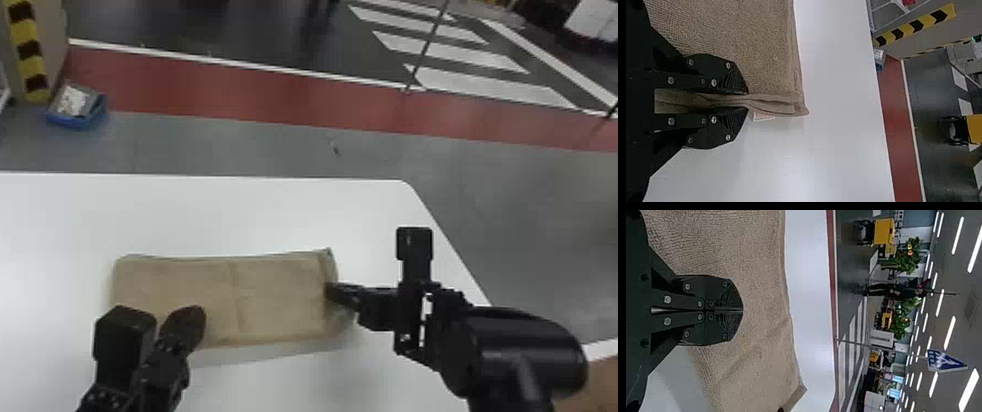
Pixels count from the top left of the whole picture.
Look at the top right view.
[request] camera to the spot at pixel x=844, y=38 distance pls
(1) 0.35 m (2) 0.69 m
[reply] (1)
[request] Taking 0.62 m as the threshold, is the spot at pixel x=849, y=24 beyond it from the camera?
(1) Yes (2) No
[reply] (2)
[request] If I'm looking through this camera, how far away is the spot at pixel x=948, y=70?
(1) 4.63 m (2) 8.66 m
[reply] (1)
